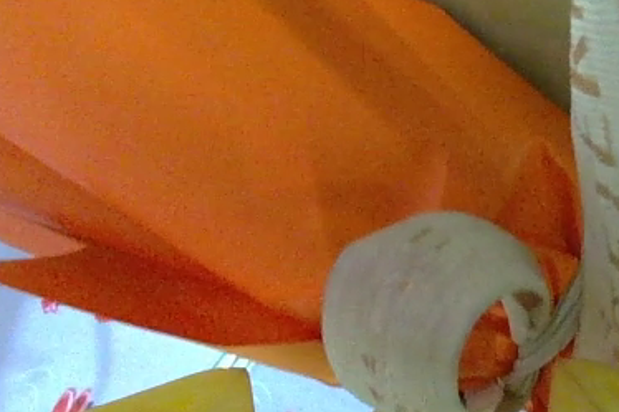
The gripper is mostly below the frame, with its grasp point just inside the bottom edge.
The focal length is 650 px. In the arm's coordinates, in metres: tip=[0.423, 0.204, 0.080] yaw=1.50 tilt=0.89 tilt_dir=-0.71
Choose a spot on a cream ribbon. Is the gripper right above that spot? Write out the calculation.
Cream ribbon: at (427, 323)
Where the gripper would land: (519, 215)
Offset right in the picture ≈ -0.002 m
Offset up in the picture ≈ 0.006 m, after correcting for the viewing angle (in raw pixels, the point is below the landing spot)
Picture right, in the arm's axes = (cos(yaw), sin(yaw)) = (cos(1.50), sin(1.50)) = (0.071, 0.997)
Picture up, in the arm's axes = (-sin(yaw), cos(yaw)) = (-0.997, 0.071)
Move = offset right × picture right + offset up × picture up = -0.002 × (0.071, 0.997) + 0.006 × (-0.997, 0.071) = (-0.006, -0.002) m
Goal = tip + move = (0.423, 0.204) + (-0.006, -0.002) = (0.417, 0.202) m
Length of the move = √((-0.006)² + (-0.002)²) = 0.006 m
Lined up (within 0.02 m)? 0.006 < 0.02, so yes
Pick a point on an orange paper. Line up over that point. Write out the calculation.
Orange paper: at (189, 60)
Where the gripper would land: (519, 215)
Offset right in the picture ≈ -0.061 m
Offset up in the picture ≈ 0.007 m
Picture right, in the arm's axes = (cos(yaw), sin(yaw)) = (cos(1.50), sin(1.50)) = (0.071, 0.997)
Picture up, in the arm's axes = (-sin(yaw), cos(yaw)) = (-0.997, 0.071)
Move = offset right × picture right + offset up × picture up = -0.061 × (0.071, 0.997) + 0.007 × (-0.997, 0.071) = (-0.011, -0.060) m
Goal = tip + move = (0.423, 0.204) + (-0.011, -0.060) = (0.412, 0.144) m
Length of the move = √((-0.011)² + (-0.060)²) = 0.061 m
Lined up before moving (within 0.02 m)? 0.061 ≥ 0.02, so no
